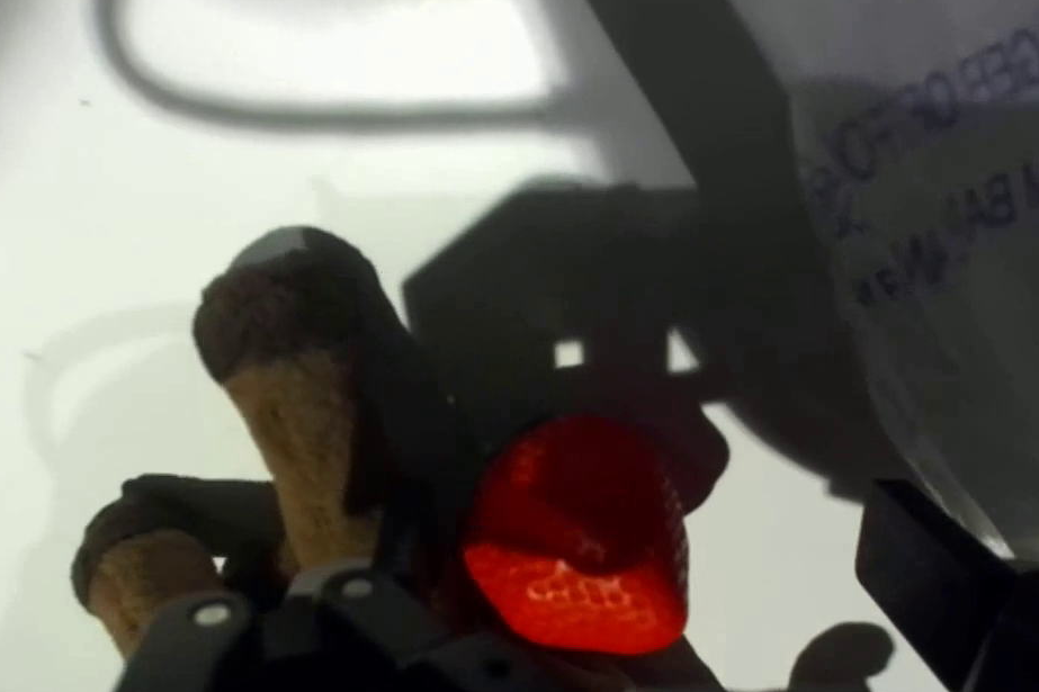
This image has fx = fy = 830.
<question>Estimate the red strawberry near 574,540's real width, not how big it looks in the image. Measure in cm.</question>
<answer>4.1</answer>
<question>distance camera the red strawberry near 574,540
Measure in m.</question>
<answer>0.145</answer>
